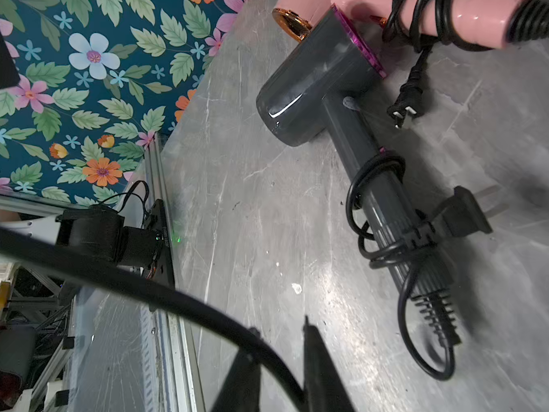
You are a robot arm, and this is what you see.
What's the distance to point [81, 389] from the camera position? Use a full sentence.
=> The estimated depth of point [81, 389] from the camera is 640 millimetres.
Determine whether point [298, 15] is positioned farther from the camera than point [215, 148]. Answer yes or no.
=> No.
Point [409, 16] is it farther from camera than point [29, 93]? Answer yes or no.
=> No.
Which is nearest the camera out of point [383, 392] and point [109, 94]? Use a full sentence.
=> Of point [383, 392] and point [109, 94], the camera is closer to point [383, 392].
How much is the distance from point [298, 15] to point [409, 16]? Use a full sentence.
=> Going straight from point [298, 15] to point [409, 16] covers 112 millimetres.
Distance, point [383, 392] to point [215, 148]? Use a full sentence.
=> Point [383, 392] and point [215, 148] sit about 380 millimetres from each other.
